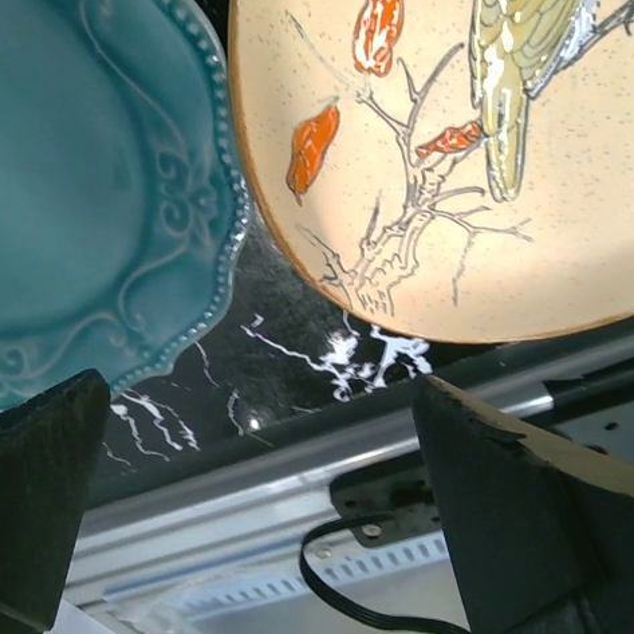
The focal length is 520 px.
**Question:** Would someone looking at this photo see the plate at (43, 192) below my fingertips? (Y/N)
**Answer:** N.

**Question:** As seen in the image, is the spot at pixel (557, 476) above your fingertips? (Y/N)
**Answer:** N.

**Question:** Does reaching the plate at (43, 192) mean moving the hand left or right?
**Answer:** It's left for the plate at (43, 192).

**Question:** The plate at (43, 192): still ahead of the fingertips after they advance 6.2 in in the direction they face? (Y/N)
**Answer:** N

